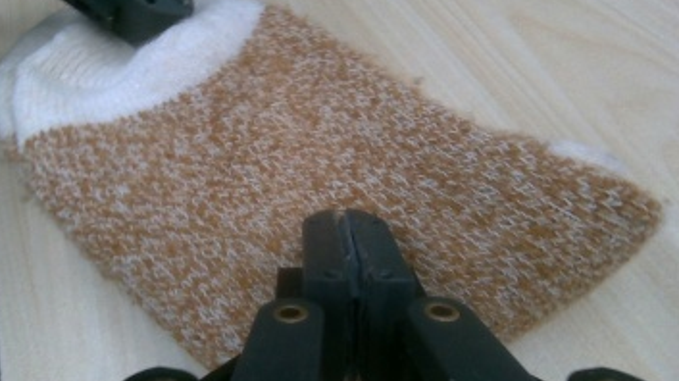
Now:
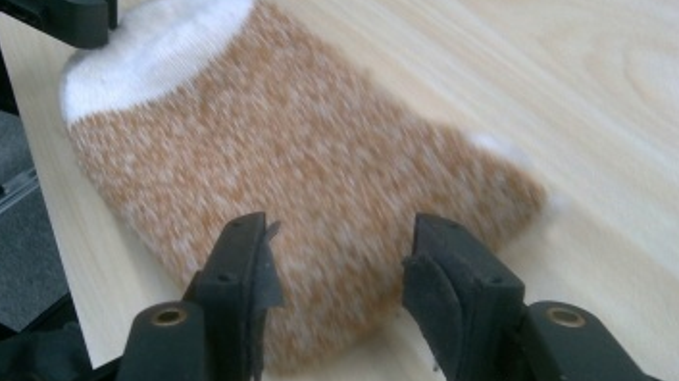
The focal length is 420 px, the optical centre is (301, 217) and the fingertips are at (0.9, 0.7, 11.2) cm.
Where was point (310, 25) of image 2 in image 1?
[335, 31]
